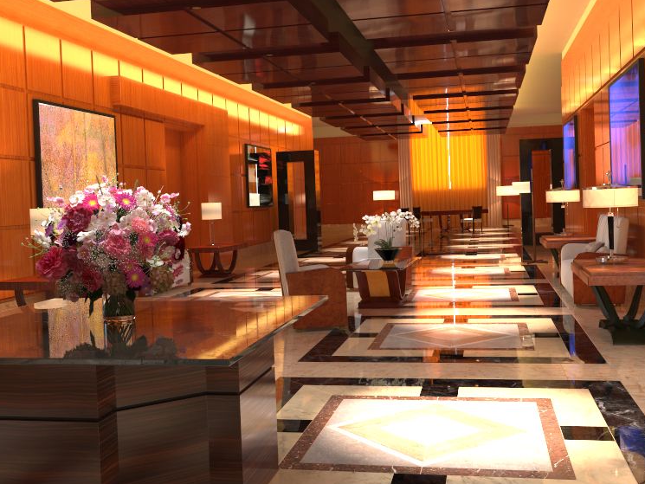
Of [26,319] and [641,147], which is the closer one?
[26,319]

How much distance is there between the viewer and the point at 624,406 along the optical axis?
14.6 ft

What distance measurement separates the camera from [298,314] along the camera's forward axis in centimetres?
342

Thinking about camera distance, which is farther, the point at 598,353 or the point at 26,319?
the point at 598,353

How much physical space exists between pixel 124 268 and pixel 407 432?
1792 millimetres

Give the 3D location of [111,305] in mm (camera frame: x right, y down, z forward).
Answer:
(-931, 278, 3397)

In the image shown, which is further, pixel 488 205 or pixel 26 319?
pixel 488 205

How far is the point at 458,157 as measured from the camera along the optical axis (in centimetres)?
2953

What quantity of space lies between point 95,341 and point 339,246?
1753cm

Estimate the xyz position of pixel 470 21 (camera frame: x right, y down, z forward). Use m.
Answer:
(1.74, -2.59, 8.91)

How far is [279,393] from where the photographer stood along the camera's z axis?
5.04m

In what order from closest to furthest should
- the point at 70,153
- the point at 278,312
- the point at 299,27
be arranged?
the point at 278,312, the point at 299,27, the point at 70,153

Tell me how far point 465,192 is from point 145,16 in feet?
74.1

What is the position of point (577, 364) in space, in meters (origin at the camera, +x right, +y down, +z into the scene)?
(1.83, 0.88, 5.53)

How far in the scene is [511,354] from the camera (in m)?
5.97

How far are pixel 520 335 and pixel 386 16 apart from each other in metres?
3.92

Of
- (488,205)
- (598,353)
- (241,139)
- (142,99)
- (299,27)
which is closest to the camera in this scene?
(598,353)

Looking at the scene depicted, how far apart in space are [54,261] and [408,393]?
8.28 feet

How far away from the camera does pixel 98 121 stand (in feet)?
34.7

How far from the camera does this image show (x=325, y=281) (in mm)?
7275

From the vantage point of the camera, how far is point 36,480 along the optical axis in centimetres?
284

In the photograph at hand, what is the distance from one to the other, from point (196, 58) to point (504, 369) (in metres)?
7.23

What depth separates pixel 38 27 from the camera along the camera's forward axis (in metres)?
9.33
